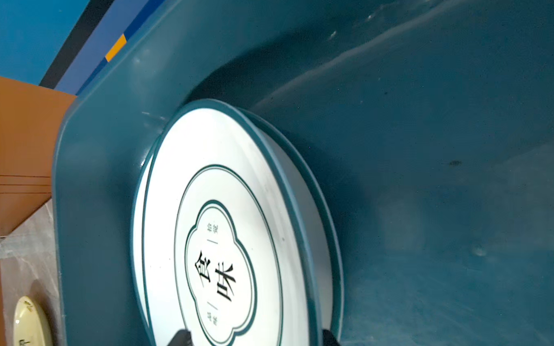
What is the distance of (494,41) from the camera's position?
0.117 m

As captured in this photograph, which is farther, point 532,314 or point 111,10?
point 111,10

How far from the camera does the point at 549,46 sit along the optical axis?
0.360ft

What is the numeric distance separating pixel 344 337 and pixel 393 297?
0.112 feet

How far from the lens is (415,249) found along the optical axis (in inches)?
5.09

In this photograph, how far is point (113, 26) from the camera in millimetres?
175

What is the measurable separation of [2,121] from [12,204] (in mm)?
270

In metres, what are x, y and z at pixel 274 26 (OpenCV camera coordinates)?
(-0.002, -0.065, 0.134)

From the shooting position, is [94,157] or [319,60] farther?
[94,157]

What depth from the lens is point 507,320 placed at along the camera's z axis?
0.367 feet

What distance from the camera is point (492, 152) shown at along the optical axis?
0.117m

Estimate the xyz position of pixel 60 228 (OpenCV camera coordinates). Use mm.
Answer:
(-159, 39, 184)

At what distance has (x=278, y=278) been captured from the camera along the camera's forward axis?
0.131m

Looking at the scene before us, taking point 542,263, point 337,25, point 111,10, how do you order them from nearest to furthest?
point 542,263, point 337,25, point 111,10

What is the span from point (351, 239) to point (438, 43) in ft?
0.295

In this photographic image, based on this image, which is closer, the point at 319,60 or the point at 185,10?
the point at 185,10

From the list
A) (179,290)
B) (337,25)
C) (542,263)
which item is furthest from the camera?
(179,290)

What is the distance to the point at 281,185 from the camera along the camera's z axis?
0.375 feet

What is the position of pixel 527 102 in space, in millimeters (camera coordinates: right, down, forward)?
(92, -24, 113)

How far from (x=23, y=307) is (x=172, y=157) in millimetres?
460

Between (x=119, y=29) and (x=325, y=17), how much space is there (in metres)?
0.137

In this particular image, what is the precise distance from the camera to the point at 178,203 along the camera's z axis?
0.187 m

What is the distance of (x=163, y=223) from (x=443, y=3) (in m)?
0.198
